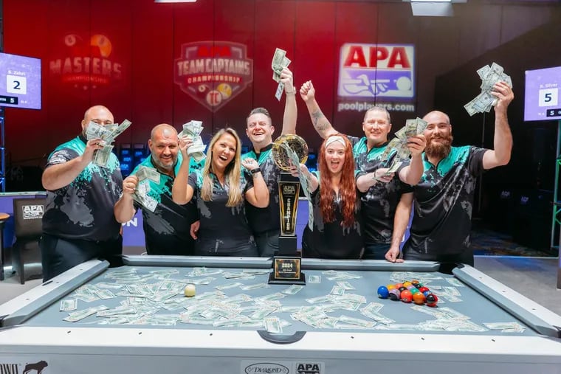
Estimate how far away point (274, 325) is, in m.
1.361
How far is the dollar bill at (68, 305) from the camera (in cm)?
153.1
